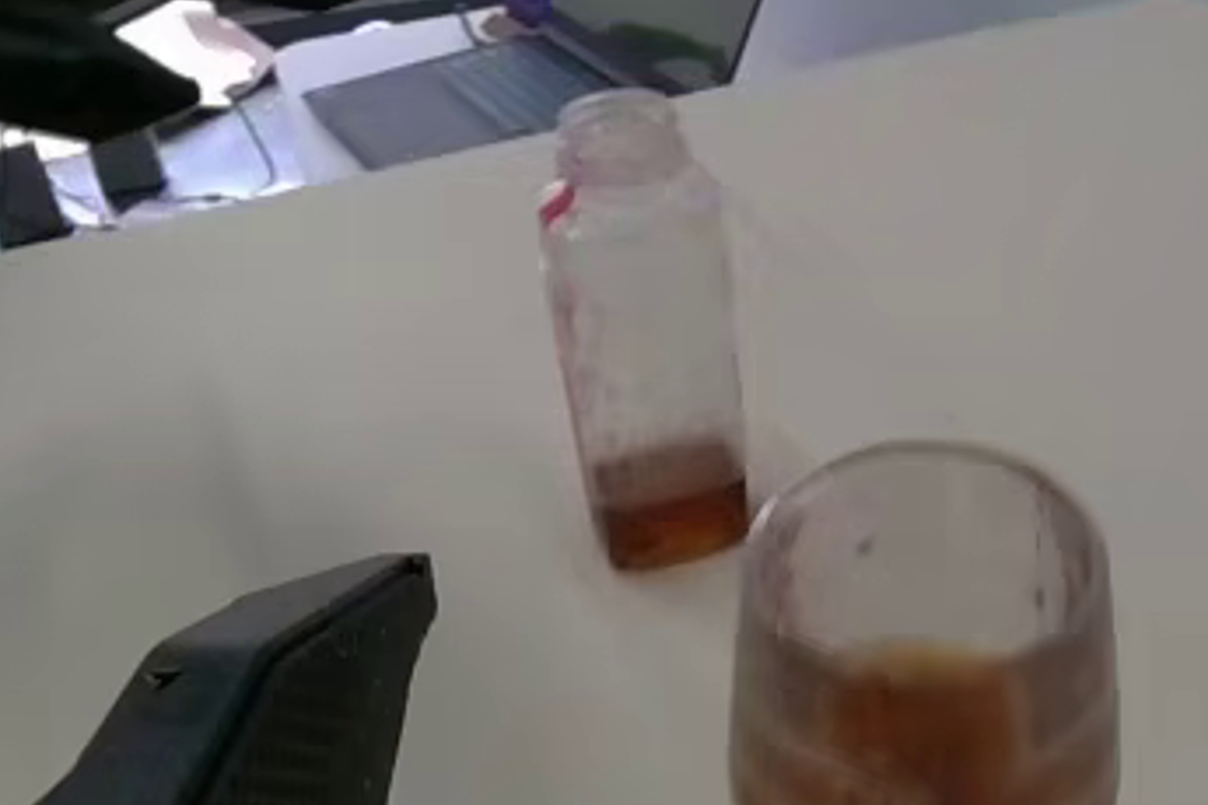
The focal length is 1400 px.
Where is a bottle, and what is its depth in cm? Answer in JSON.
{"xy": [632, 204], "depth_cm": 39.4}
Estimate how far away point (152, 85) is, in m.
0.285
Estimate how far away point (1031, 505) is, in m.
0.232
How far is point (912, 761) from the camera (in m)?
0.215
